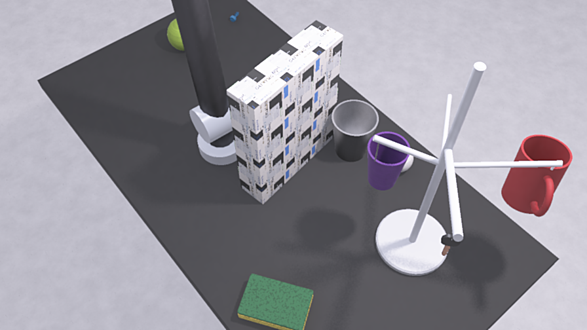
From this vantage point, how far off is the key at (447, 243)? Tell me briefly.
Answer: Estimated at 61.1 centimeters.
Depth check: which is nearer the camera, the surface at (504, 152) or the box at (285, 109)? Tell me briefly.
Answer: The box at (285, 109), it seems.
What's the range from the camera to the surface at (271, 48)? Tell me briefly.
Answer: 129.0 centimeters, roughly.
Give the 3D distance separating the cup at (386, 154) and the key at (447, 243). Tell me briefly.
Answer: Roughly 29.2 centimeters in a straight line.
